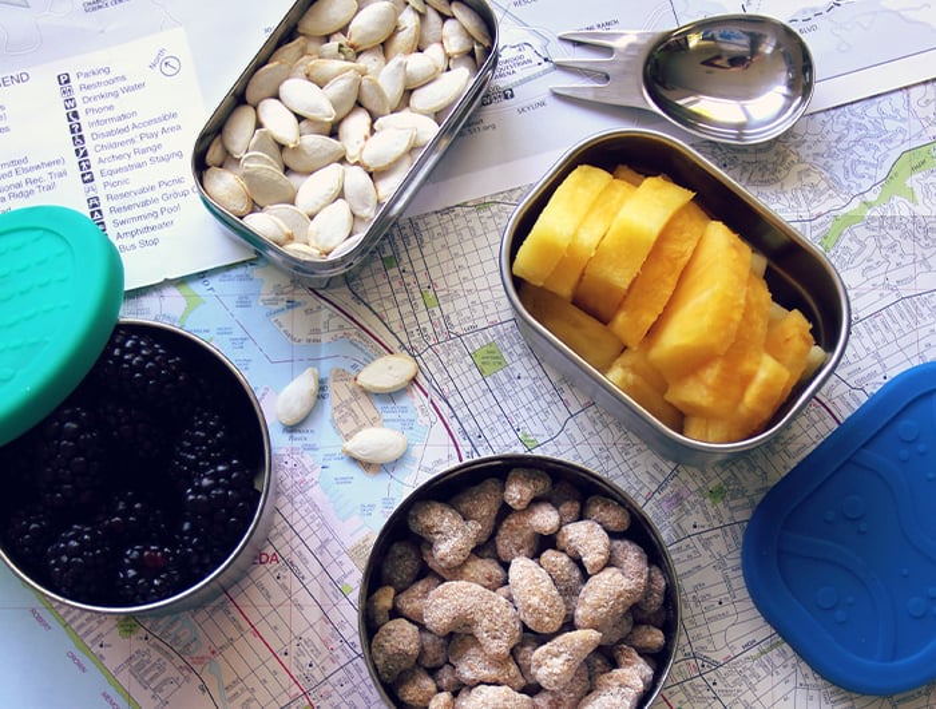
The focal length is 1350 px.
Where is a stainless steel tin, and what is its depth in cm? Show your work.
Pixel: (741, 216)
Endpoints: (546, 175), (824, 381)
Size in the image = sqrt((824 - 546)^2 + (381 - 175)^2) = 346 px
Real size ≈ 10.2 cm
Depth = focal length * real size / size in the image = 1350 * 10.2 / 346 = 39.8 cm
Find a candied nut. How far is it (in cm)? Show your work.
Pixel: (474, 616)
Endpoints: (428, 597), (522, 634)
Size in the image = sqrt((522 - 428)^2 + (634 - 597)^2) = 101 px
Real size ≈ 2.8 cm
Depth = focal length * real size / size in the image = 1350 * 2.8 / 101 = 37.4 cm
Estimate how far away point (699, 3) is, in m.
0.436
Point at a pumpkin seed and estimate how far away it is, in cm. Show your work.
Pixel: (376, 446)
Endpoints: (341, 447), (408, 443)
Size in the image = sqrt((408 - 341)^2 + (447 - 443)^2) = 67 px
Real size ≈ 2.0 cm
Depth = focal length * real size / size in the image = 1350 * 2.0 / 67 = 40.3 cm
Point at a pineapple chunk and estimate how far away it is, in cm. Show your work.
Pixel: (702, 305)
Endpoints: (667, 380), (734, 233)
Size in the image = sqrt((734 - 667)^2 + (380 - 233)^2) = 162 px
Real size ≈ 4.5 cm
Depth = focal length * real size / size in the image = 1350 * 4.5 / 162 = 37.5 cm
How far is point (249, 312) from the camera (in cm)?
42.3
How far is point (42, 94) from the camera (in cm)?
43.5
